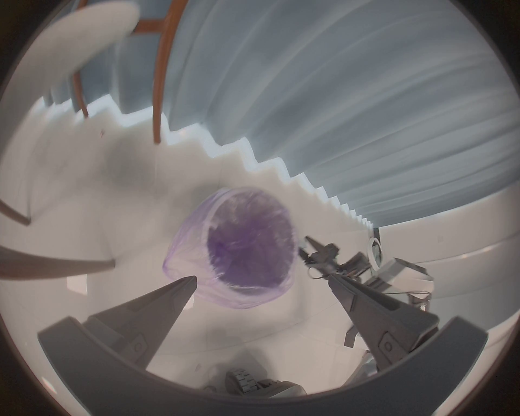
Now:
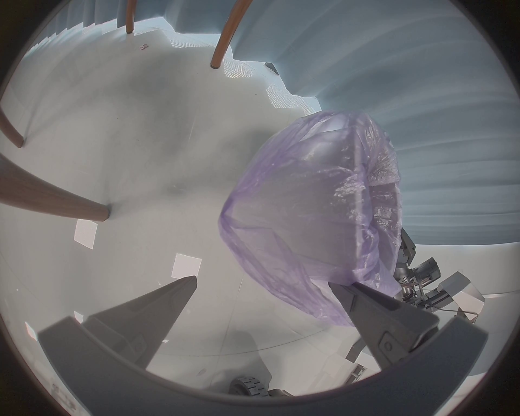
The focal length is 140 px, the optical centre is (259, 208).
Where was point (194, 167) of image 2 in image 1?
[160, 222]
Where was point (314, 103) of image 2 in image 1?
[244, 143]
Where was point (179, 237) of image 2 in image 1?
[160, 268]
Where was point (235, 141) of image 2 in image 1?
[184, 197]
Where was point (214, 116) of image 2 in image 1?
[166, 182]
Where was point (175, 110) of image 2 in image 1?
[140, 185]
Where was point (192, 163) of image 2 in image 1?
[158, 221]
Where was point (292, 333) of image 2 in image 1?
[266, 328]
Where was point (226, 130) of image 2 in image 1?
[176, 190]
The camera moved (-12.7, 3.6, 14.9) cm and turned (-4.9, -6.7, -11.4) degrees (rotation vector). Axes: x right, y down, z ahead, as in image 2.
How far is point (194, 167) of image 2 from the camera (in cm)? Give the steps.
Match in image 1: (160, 222)
Lens distortion: too large to triangulate
Estimated depth ≈ 25.5 cm
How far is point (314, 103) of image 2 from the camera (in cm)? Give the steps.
Match in image 1: (244, 143)
Lens distortion: too large to triangulate
Estimated depth ≈ 42.3 cm
